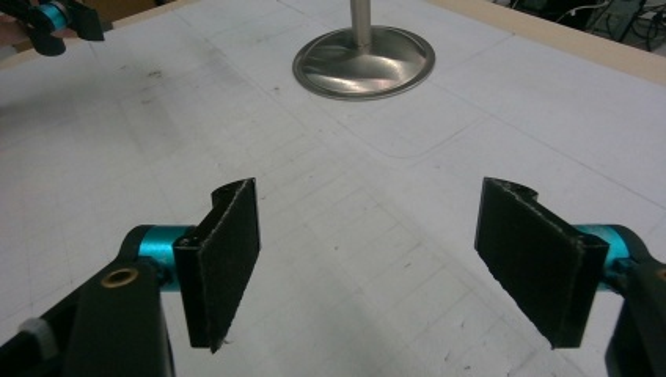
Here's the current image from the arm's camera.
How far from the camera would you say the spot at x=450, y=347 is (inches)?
It's about 6.7 inches away.
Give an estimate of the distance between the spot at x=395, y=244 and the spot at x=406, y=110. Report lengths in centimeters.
Close to 13.6 centimeters.
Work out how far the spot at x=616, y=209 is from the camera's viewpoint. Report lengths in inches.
8.3 inches, roughly.
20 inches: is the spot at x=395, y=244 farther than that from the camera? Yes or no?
no
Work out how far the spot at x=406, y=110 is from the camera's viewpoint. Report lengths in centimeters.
I'd say 29.7 centimeters.
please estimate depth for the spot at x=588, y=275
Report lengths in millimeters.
66 millimeters, roughly.
